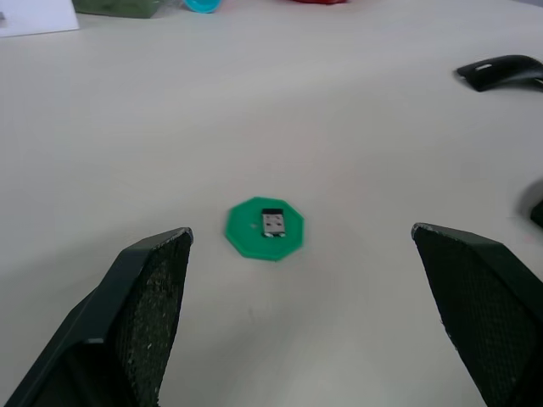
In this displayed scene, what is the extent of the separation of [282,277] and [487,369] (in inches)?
4.93

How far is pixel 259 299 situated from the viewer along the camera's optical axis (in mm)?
174

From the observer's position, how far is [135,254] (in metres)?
0.072

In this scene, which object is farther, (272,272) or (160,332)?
(272,272)

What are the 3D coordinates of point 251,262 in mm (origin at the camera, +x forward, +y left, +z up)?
(193, 11, -34)

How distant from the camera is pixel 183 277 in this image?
9.7 cm

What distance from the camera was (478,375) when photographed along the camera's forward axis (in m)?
0.072

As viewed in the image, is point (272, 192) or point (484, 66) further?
point (484, 66)

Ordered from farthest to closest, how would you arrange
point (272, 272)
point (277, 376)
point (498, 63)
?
point (498, 63) → point (272, 272) → point (277, 376)

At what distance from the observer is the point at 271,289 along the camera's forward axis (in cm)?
18.1

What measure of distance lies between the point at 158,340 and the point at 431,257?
7.4cm

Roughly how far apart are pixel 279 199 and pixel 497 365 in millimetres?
173

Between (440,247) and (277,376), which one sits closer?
(440,247)

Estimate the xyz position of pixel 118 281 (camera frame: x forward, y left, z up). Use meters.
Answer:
(0.064, 0.030, -0.015)

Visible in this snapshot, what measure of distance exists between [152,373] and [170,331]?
14mm

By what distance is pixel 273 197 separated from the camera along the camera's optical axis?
231 millimetres

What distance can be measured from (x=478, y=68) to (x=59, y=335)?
0.488 metres

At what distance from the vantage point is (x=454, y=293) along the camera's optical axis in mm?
82

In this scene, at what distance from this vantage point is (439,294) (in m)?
0.089

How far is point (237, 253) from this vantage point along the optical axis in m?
0.197

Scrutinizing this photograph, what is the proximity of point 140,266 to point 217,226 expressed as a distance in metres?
0.143

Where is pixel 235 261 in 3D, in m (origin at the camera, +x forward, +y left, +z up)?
(0.193, 0.020, -0.033)

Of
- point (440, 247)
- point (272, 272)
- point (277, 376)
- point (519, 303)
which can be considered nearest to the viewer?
point (519, 303)
